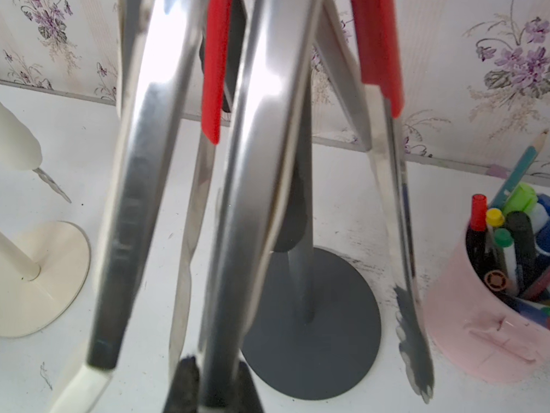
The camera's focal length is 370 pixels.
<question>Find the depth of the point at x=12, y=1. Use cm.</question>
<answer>Around 53 centimeters</answer>
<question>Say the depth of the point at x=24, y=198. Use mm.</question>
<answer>Around 483 millimeters</answer>
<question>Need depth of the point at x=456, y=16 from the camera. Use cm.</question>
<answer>Around 41 centimeters</answer>
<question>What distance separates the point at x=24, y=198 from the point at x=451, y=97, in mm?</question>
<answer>Around 583 millimeters</answer>
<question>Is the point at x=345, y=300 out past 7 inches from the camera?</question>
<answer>Yes</answer>
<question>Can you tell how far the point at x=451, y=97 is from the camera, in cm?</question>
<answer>Around 48 centimeters</answer>
